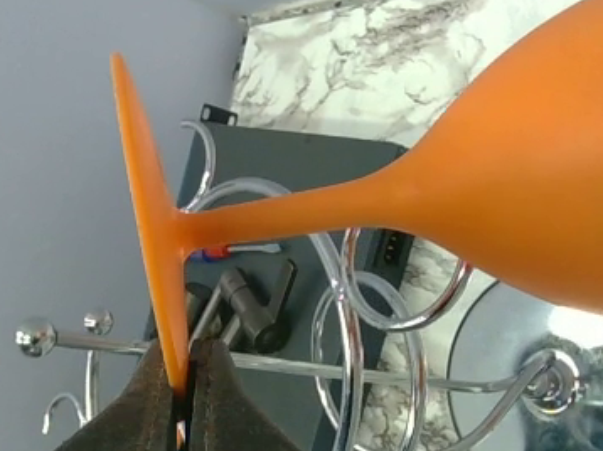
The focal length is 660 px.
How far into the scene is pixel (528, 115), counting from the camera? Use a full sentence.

The picture puts pixel (528, 115) at a depth of 124 mm.

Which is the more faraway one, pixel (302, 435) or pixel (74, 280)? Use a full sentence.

Measured from the camera, the farther of pixel (302, 435) and pixel (74, 280) is pixel (74, 280).

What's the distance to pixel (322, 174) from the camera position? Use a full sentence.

Along the camera's viewing axis, pixel (322, 174) is 519 mm out.

